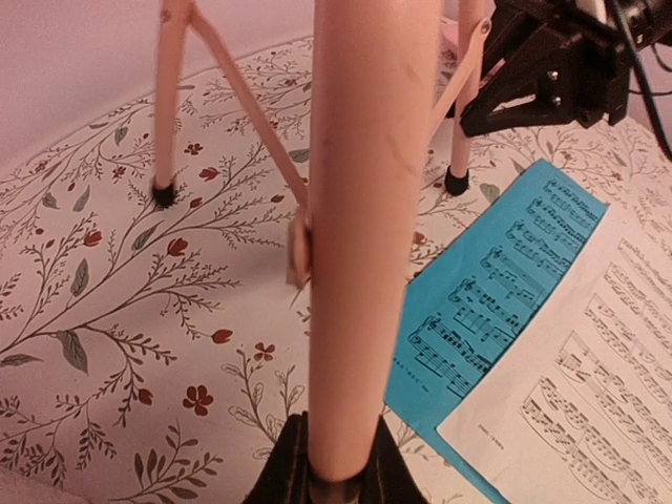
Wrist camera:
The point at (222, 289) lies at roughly 21.1 centimeters from the camera.
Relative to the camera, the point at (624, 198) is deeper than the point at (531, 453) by 14.3 centimeters.
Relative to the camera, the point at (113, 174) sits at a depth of 26.9 centimeters.
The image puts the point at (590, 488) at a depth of 13.9 centimeters.
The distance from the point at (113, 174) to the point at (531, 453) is 36.9 centimeters.
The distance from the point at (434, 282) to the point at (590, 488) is 17.0 centimeters.
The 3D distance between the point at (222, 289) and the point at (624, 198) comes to 40.3 centimeters.
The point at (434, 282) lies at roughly 22.3 centimeters from the camera.
